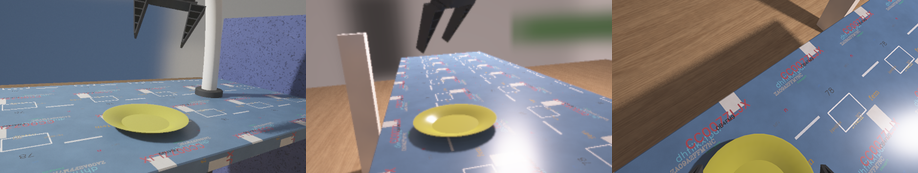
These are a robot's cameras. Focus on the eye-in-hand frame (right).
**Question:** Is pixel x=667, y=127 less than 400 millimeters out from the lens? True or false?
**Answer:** false

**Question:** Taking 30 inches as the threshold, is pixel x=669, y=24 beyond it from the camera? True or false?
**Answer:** true

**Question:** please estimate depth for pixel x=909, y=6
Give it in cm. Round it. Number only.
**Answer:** 51

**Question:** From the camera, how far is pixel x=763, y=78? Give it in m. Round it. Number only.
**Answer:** 0.35

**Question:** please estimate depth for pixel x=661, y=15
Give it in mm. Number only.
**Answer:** 1404

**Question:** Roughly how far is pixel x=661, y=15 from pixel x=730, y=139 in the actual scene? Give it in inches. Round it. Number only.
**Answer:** 57

